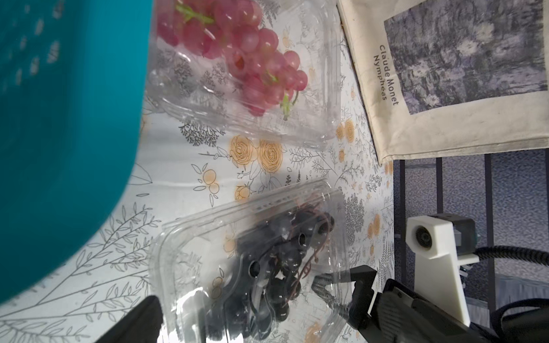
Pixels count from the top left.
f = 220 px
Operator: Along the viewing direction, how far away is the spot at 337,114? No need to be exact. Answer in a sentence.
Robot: The depth is 368 millimeters.
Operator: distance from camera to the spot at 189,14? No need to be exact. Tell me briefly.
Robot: 154 millimeters from the camera.
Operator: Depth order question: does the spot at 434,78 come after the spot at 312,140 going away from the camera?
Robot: yes
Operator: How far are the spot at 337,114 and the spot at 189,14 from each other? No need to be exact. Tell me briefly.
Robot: ~267 millimeters
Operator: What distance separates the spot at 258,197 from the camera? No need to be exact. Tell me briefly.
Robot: Estimated at 227 millimeters.
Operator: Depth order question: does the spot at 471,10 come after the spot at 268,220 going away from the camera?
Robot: yes
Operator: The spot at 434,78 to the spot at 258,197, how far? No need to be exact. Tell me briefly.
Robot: Straight line: 348 millimeters.
